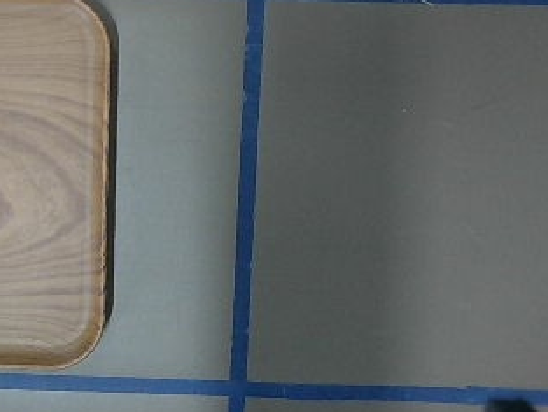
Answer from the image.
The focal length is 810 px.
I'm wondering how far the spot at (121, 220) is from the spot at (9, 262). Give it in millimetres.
72 millimetres
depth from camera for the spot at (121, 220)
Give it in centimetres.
47.5 centimetres
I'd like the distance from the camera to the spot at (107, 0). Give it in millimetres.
441 millimetres
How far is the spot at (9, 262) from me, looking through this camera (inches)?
18.6 inches
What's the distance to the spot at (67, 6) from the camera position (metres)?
0.439 metres
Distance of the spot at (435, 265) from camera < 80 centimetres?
yes
